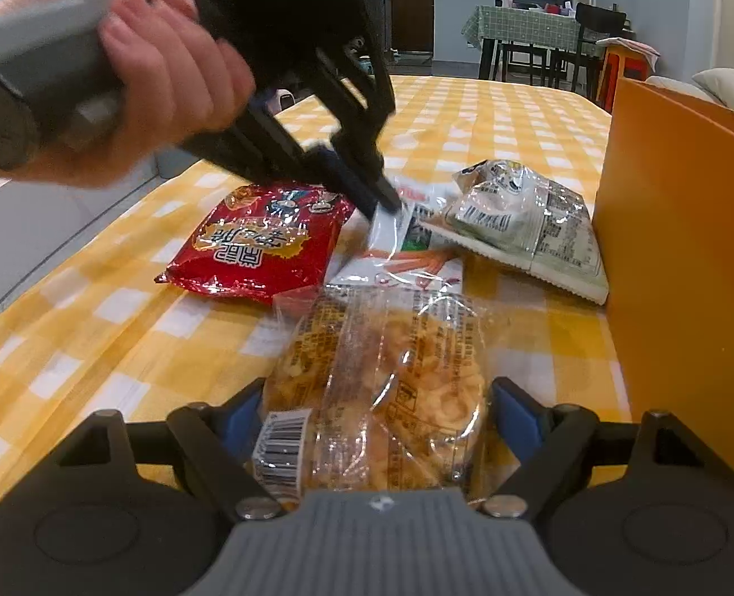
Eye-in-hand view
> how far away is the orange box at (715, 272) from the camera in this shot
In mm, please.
94 mm
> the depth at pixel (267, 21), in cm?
14.6 cm
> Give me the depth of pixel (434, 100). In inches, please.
25.3 in
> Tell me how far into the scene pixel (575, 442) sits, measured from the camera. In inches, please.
2.9 in
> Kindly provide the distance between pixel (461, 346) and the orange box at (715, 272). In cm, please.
8.5 cm
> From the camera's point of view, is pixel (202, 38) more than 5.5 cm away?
yes
